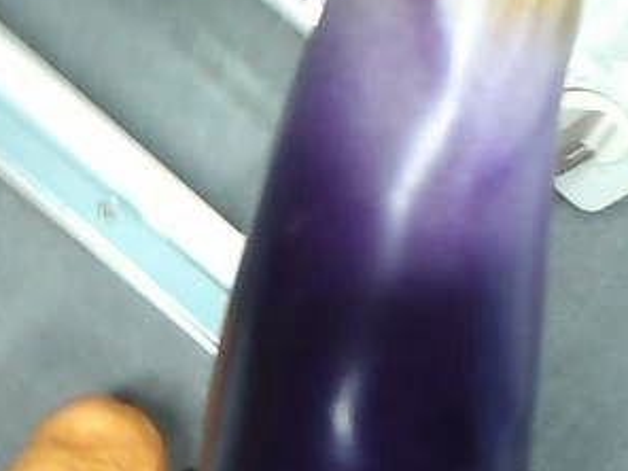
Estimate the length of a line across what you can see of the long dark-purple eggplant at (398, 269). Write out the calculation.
Actual size ≈ 2.8 cm
Opposite edges: (245, 255), (542, 284)
Size in the image = √((542 - 245)² + (284 - 255)²) = 298 px
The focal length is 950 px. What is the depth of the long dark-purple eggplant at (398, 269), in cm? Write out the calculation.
Distance from the camera = focal length × actual size / size in the image = 950 × 2.8 / 298 = 8.9 cm
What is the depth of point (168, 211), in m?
0.40
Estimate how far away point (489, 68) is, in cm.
8.4
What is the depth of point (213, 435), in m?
0.09
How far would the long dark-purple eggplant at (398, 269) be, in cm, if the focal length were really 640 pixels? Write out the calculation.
Distance from the camera = focal length × actual size / size in the image = 640 × 2.8 / 298 = 6.0 cm
